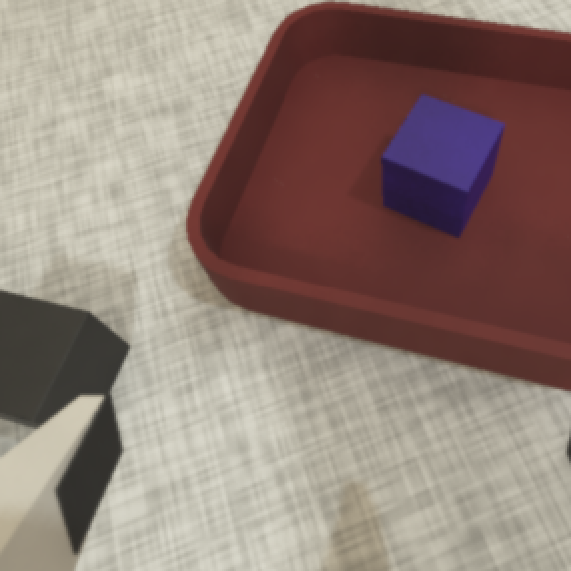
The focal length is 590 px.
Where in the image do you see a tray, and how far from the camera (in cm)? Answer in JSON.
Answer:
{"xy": [532, 230], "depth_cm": 24.6}

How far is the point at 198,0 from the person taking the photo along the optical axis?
347 millimetres

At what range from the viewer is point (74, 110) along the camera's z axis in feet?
1.058

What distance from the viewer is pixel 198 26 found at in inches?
13.26

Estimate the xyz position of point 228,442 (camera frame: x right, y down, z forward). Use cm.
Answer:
(-2.0, 5.9, 23.5)

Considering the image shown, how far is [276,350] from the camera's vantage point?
0.811 feet

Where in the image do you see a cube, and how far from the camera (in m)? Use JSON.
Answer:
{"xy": [30, 360], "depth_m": 0.219}

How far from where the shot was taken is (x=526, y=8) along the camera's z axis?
0.304m

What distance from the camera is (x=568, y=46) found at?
25.1cm

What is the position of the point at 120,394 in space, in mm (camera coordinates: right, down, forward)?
(-65, 42, 251)

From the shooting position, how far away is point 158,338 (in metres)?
0.258

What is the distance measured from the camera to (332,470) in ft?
0.736

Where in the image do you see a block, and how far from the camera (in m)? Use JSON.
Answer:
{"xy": [440, 164], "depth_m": 0.223}
